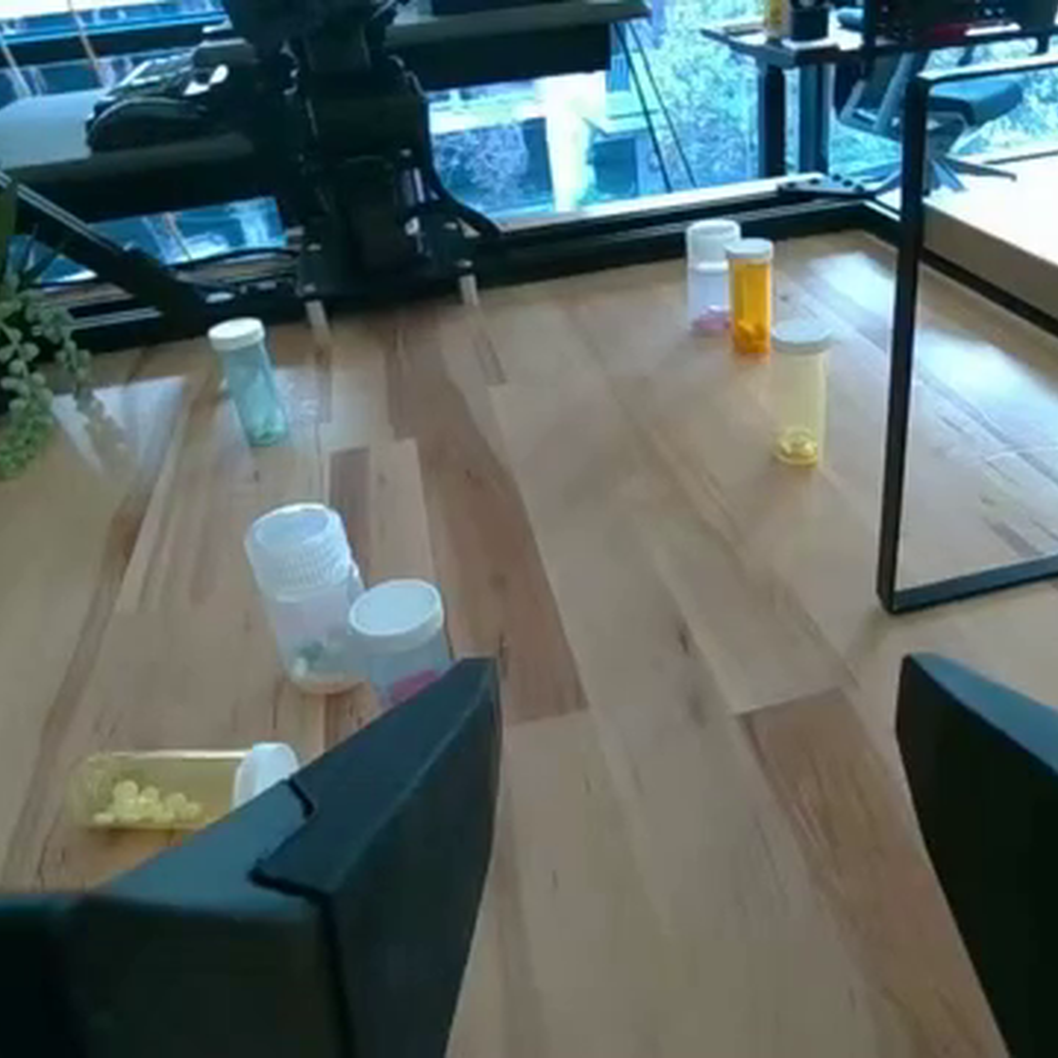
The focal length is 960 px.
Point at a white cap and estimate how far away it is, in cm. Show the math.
Location: (401, 606)
Opposite edges: (350, 627), (438, 605)
Size in the image = √((438 − 350)² + (627 − 605)²) = 91 px
True size ≈ 2.5 cm
Depth = focal length × true size ÷ size in the image = 960 × 2.5 ÷ 91 = 26.4 cm
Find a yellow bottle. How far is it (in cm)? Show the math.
Location: (753, 251)
Opposite edges: (749, 239), (749, 354)
Size in the image = 354 − 239 = 115 px
True size ≈ 6.4 cm
Depth = focal length × true size ÷ size in the image = 960 × 6.4 ÷ 115 = 53.4 cm
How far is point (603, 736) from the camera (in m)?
0.308
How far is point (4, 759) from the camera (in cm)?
32.0
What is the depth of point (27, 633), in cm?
38.1
